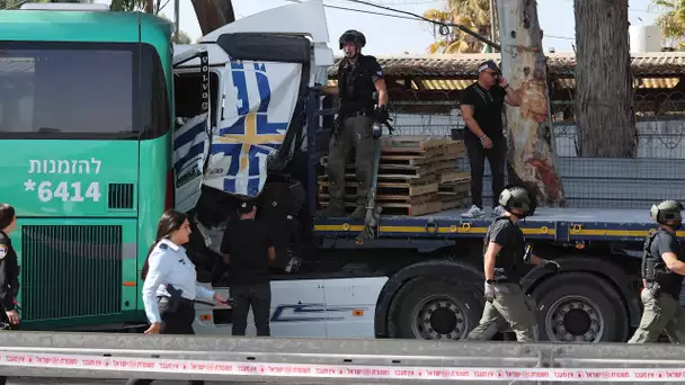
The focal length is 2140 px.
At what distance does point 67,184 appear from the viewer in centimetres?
1793

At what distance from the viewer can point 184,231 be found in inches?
589

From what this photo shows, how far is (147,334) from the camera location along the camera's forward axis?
1361cm

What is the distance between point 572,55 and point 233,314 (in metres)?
37.2

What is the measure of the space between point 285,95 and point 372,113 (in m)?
1.12

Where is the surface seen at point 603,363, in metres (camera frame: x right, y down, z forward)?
(1.61, 1.05, 13.21)

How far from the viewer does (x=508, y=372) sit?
44.2 ft

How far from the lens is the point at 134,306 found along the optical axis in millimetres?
18314

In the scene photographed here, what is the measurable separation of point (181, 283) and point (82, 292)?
3587 millimetres

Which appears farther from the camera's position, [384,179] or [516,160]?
[516,160]

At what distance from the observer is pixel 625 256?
19.0m

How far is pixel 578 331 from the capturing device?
63.0 ft

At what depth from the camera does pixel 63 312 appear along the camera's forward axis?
1824 centimetres

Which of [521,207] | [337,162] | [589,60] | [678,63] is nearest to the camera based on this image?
[521,207]

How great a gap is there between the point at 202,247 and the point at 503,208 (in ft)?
10.5

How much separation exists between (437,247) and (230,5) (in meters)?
12.6

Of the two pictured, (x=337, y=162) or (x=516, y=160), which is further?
(x=516, y=160)

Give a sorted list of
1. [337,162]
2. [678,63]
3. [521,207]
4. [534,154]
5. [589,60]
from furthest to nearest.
[678,63] → [589,60] → [534,154] → [337,162] → [521,207]

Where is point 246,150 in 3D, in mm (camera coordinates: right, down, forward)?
(-840, -368, 18652)

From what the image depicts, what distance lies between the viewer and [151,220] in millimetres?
18138

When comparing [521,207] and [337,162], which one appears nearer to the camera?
[521,207]

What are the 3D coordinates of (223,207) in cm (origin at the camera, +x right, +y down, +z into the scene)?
(-107, 14, 1927)

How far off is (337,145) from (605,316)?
2.91 m
